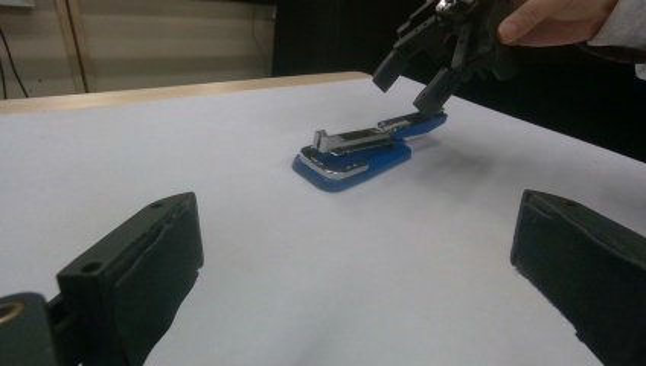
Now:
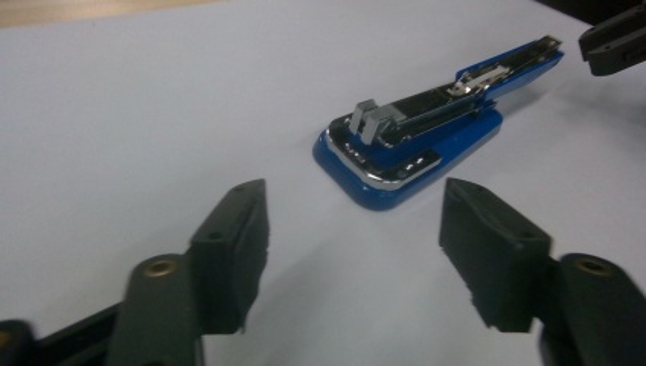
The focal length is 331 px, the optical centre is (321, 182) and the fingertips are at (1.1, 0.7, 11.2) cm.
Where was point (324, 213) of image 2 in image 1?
[298, 196]
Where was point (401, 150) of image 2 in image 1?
[344, 159]
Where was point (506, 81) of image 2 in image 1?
[408, 127]
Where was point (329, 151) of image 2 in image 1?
[302, 163]
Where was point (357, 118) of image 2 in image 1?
[316, 138]
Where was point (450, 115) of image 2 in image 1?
[374, 143]
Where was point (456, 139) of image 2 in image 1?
[380, 158]
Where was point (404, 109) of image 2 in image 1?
[344, 136]
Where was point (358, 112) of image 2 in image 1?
[317, 135]
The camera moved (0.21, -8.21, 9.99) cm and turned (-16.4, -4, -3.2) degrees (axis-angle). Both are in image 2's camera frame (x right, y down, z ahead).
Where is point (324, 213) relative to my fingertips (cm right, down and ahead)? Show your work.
Same point in image 1: (298, 196)
Lens distortion: small
Without the rotation = (298, 196) rotated by (16.4, 4, 3.2) degrees = (323, 99)
Shift in y = 99 − 213 = -114 px
Pixels from centre = 99 − 182 = -83 px
Depth = (focal length × move down − pixels from centre × move ahead) ÷ shift = (331 × (-8.21) − (-83) × 9.99) ÷ (-114) = (-2717.51 − (-829.17)) ÷ (-114) = -1888.34 ÷ (-114) = 16.6 cm
Right of the camera = (x − centre x) × depth ÷ focal length = (324 − 321) × 16.6 ÷ 331 = 0.2 cm
Down from the camera = (y − centre y) × depth ÷ focal length = (213 − 182) × 16.6 ÷ 331 = 1.6 cm
From the fingertips = (right, down, depth) − fingertips = (0.2, 1.6, 16.6) − (1.1, 0.7, 11.2) = (-0.9, 0.9, 5.4) cm
If I closed now, would that point be between the fingertips? no
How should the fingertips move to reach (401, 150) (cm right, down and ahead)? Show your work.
Same point in image 1: (344, 159)
Lens distortion: small
Without the rotation = (344, 159) rotated by (16.4, 4, 3.2) degrees = (374, 61)
Shift in y = 61 − 150 = -89 px
Pixels from centre = 61 − 182 = -121 px
Depth = (focal length × move down − pixels from centre × move ahead) ÷ shift = (331 × (-8.21) − (-121) × 9.99) ÷ (-89) = (-2717.51 − (-1208.79)) ÷ (-89) = -1508.72 ÷ (-89) = 17.0 cm
Right of the camera = (x − centre x) × depth ÷ focal length = (401 − 321) × 17.0 ÷ 331 = 4.1 cm
Down from the camera = (y − centre y) × depth ÷ focal length = (150 − 182) × 17.0 ÷ 331 = -1.6 cm
From the fingertips = (right, down, depth) − fingertips = (4.1, -1.6, 17.0) − (1.1, 0.7, 11.2) = (3.0, -2.3, 5.8) cm
If I closed now, would that point be between the fingertips? no
